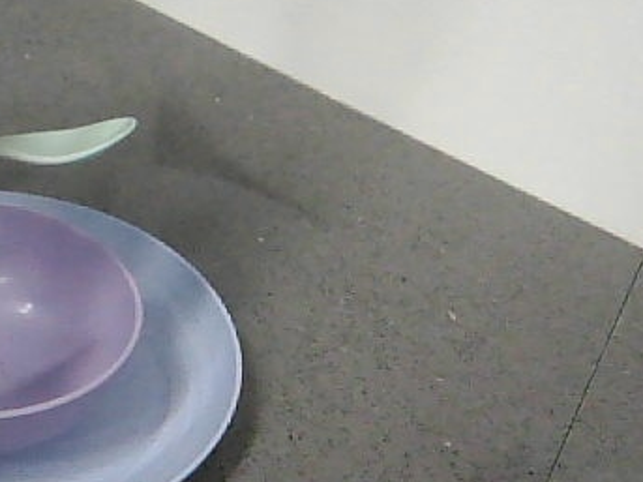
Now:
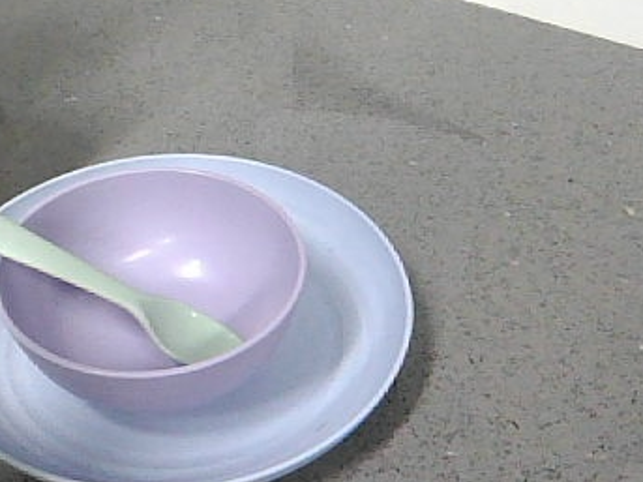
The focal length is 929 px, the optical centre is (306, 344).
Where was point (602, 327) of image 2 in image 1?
[415, 420]
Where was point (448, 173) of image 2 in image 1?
[293, 255]
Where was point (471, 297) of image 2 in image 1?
[298, 376]
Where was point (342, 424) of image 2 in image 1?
out of view
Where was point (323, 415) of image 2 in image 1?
[137, 475]
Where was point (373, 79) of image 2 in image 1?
[234, 154]
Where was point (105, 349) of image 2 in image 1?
out of view
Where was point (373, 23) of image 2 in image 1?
[241, 101]
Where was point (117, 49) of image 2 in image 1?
out of view
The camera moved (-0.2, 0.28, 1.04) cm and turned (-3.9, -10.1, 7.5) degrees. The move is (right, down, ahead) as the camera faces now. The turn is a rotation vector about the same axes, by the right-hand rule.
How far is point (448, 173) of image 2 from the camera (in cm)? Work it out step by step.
Match in image 1: (293, 255)
Lens distortion: small
Corrected for the turn = (293, 255) rotated by (3.9, 10.1, -7.5) degrees = (442, 181)
Parallax in y = 181 − 173 = 8 px, too small to triangulate
Depth by eye ≈ 54.9 cm
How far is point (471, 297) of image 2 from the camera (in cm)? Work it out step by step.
Match in image 1: (298, 376)
Lens distortion: small
Corrected for the turn = (298, 376) rotated by (3.9, 10.1, -7.5) degrees = (463, 303)
Parallax in x = 463 − 471 = -8 px, too small to triangulate
Depth by eye ≈ 47.3 cm
